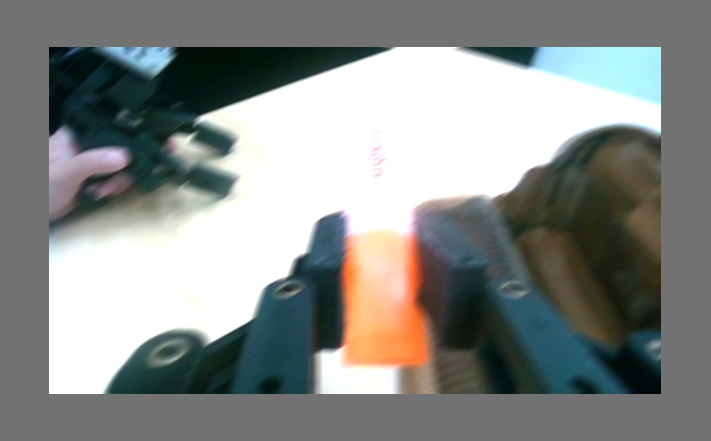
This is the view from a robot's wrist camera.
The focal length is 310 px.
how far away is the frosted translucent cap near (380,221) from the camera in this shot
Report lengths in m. 0.102
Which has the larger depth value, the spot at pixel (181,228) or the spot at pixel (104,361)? spot at pixel (181,228)
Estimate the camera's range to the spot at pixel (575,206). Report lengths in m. 0.194
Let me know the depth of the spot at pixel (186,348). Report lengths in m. 0.056
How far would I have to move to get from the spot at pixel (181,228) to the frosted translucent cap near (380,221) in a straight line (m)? 0.246
